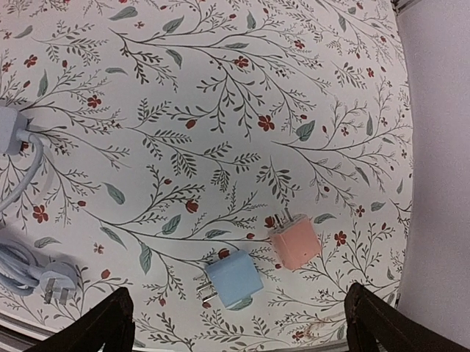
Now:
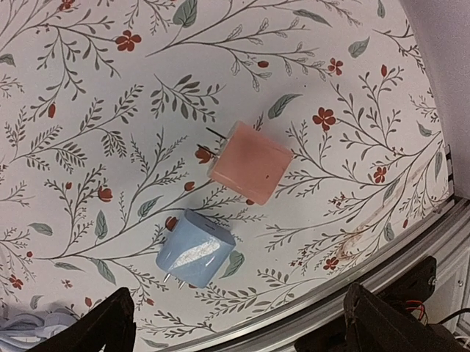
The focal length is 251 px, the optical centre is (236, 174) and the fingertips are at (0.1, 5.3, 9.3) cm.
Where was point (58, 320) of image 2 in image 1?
[68, 272]
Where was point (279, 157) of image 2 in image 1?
[316, 246]
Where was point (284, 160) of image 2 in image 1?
[318, 249]
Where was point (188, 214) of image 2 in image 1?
[246, 253]
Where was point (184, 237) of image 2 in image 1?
[234, 267]
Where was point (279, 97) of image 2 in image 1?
[324, 212]
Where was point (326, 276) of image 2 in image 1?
[290, 343]
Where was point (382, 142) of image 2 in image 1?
[363, 269]
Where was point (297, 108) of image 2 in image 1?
[330, 224]
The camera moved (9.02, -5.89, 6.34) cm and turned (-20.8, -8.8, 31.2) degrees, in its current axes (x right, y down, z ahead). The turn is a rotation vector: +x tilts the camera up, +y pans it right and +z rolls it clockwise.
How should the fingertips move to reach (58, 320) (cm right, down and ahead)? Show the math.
In image 1: (68, 272)
Lens distortion: too large to triangulate
Estimated depth ≈ 16.2 cm
Right of the camera ≈ -16.3 cm
Down from the camera ≈ 13.3 cm
From the fingertips = (right, down, depth) - fingertips = (-16.3, 13.3, 16.2) - (0.1, 5.3, 9.3) = (-16.4, 8.0, 6.9) cm
Would closing now pinch that exact spot? no
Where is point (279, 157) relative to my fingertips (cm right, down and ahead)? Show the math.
In image 1: (316, 246)
Lens distortion: too large to triangulate
Estimated depth ≈ 15.8 cm
Right of the camera = (x - centre x) * depth / focal length = (279 - 236) * 15.8 / 251 = 2.7 cm
Down from the camera = (y - centre y) * depth / focal length = (157 - 174) * 15.8 / 251 = -1.1 cm
From the fingertips = (right, down, depth) - fingertips = (2.7, -1.1, 15.8) - (0.1, 5.3, 9.3) = (2.6, -6.4, 6.5) cm
Would closing now pinch that exact spot? no
